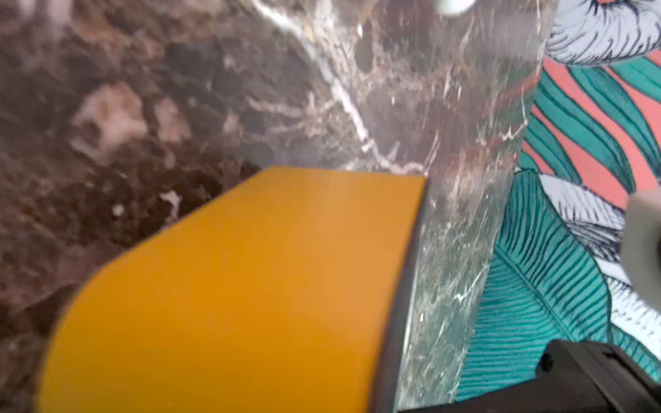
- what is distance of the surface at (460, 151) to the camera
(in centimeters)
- It's 33.4 centimeters away.
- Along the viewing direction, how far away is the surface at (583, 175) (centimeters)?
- 66.6 centimeters, roughly.
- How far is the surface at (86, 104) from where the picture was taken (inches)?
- Looks like 2.8 inches.
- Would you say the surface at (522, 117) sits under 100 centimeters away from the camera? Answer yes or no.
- Yes.
